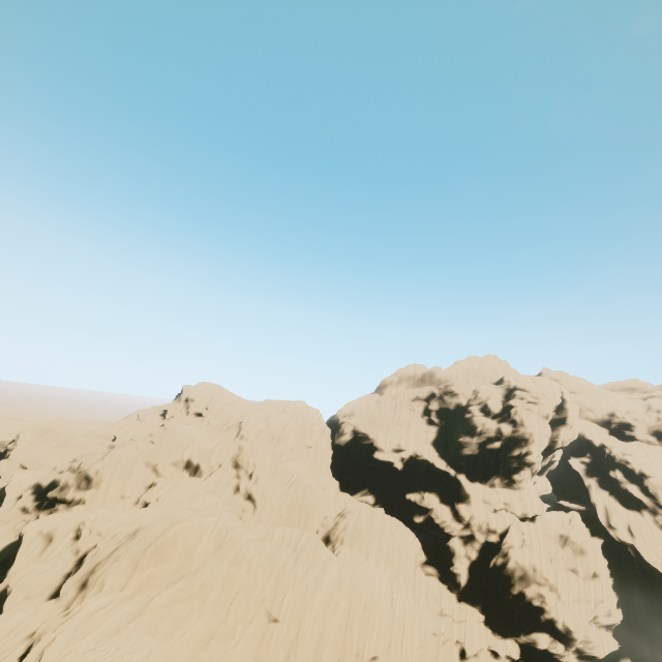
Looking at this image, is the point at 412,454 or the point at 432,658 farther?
the point at 412,454

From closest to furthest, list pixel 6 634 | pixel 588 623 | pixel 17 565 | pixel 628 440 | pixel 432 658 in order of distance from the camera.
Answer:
1. pixel 6 634
2. pixel 17 565
3. pixel 432 658
4. pixel 588 623
5. pixel 628 440

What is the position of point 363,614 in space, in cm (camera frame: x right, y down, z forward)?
(338, 2946, 3434)

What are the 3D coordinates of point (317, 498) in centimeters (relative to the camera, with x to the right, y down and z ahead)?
(-198, 2372, 4700)

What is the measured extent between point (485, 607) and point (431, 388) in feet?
114

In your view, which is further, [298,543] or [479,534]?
[479,534]

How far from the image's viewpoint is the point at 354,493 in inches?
2343

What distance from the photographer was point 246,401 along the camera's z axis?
62.4 metres

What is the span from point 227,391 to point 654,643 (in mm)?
71100

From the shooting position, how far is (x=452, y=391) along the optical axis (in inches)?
2507

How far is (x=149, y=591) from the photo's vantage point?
81.1 ft

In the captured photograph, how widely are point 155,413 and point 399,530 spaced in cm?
4581

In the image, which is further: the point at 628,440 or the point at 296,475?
the point at 628,440

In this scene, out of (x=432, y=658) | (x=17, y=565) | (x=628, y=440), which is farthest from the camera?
(x=628, y=440)

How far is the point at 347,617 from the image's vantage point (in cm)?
3250

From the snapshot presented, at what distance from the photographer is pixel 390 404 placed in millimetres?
67500

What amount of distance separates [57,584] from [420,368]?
63370mm

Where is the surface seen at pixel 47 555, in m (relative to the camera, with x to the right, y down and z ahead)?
(-26.77, 21.21, 31.20)

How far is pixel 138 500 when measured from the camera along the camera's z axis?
4075 centimetres

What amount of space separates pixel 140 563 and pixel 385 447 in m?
42.0

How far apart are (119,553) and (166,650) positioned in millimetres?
7870

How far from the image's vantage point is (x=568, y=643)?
42125 millimetres

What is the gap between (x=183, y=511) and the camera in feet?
101
